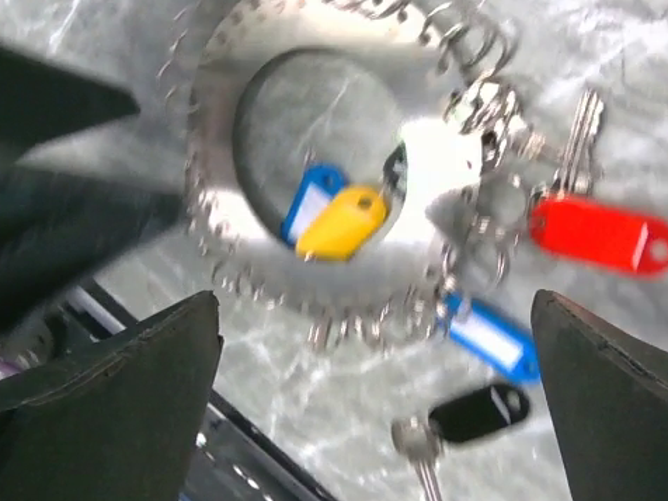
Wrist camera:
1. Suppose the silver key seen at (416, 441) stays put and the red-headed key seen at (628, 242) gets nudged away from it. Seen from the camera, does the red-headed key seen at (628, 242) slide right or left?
right
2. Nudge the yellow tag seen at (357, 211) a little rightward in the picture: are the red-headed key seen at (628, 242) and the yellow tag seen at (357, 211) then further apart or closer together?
closer together
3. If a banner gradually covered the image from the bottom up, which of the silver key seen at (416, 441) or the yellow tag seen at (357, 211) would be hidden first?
the silver key
